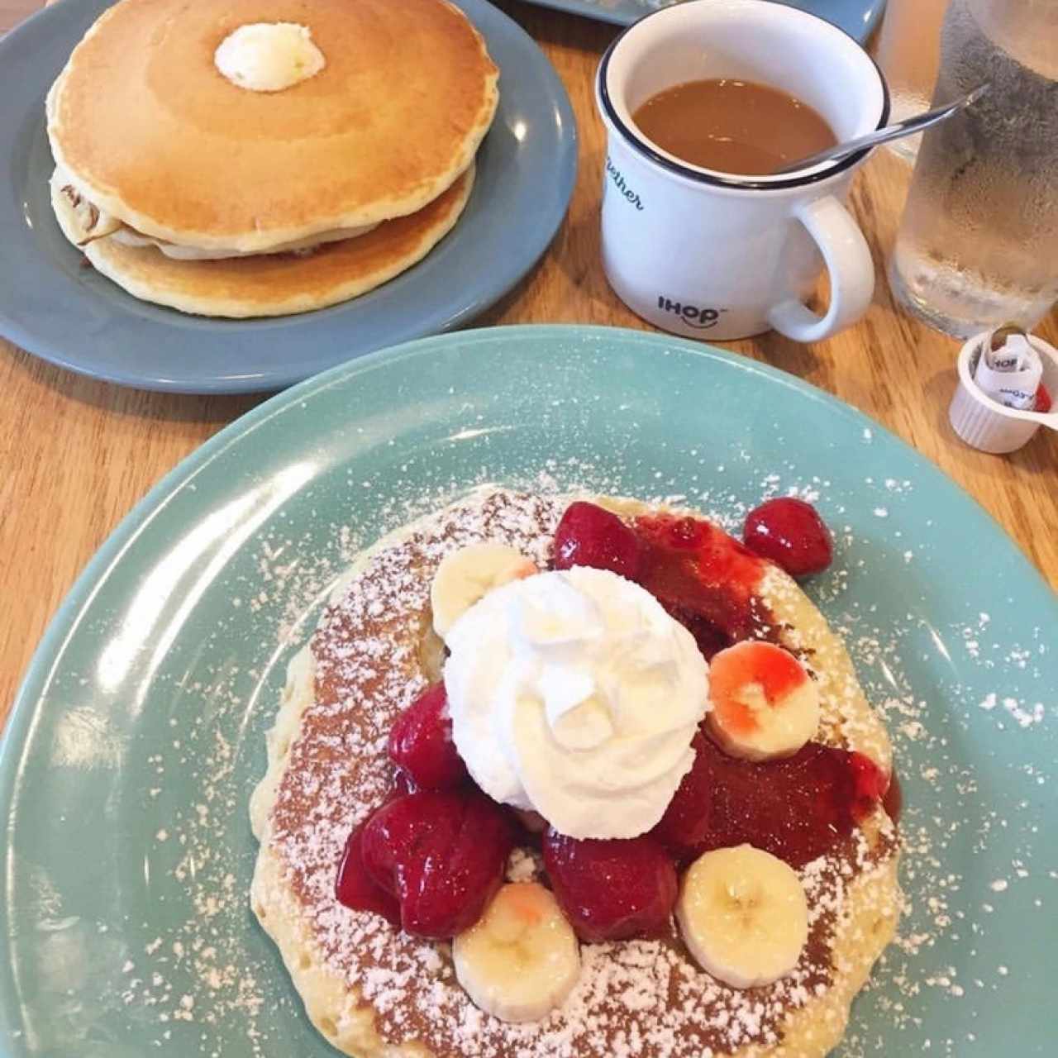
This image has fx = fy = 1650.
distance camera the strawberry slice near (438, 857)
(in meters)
around 0.367 meters
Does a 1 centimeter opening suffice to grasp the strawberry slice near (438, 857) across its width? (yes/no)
no
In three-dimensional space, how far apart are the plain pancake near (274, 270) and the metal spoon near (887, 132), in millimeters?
around 180 millimeters
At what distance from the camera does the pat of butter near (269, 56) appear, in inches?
around 19.5 inches
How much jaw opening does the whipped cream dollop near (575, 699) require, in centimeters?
around 5.7 centimeters
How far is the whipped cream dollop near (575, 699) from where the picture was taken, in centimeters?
around 36.0 centimeters
